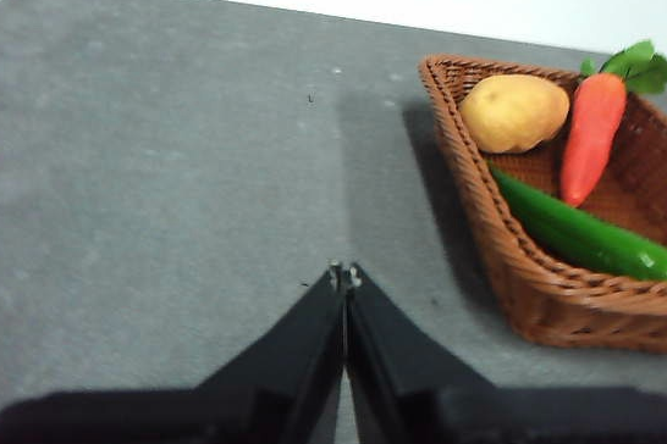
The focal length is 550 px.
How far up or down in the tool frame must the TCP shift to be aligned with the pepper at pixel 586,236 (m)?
It's 0.077 m down.
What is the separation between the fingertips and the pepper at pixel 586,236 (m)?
About 0.237 m straight-line.
